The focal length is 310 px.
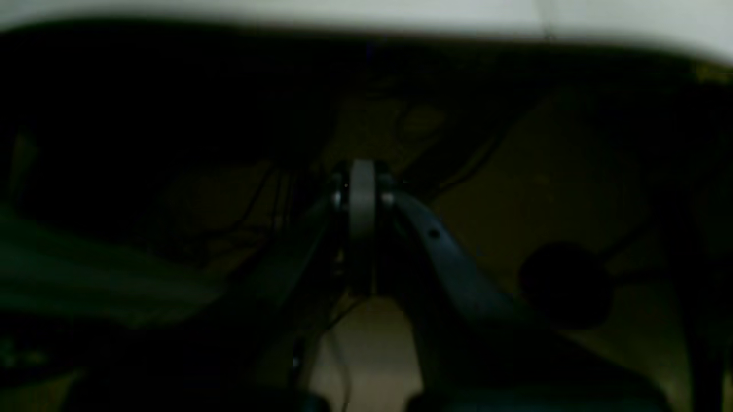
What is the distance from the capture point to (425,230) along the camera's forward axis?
0.252 ft

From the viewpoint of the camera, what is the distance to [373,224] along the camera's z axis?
0.091 m
